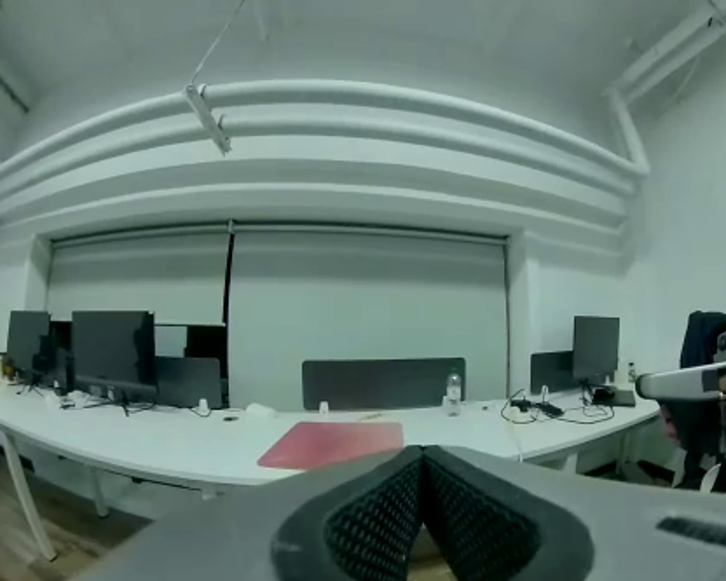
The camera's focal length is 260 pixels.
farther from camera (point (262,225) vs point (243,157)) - point (262,225)
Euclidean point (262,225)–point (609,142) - 2.77 metres
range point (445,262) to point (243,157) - 1.32 metres
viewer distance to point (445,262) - 1.62 metres
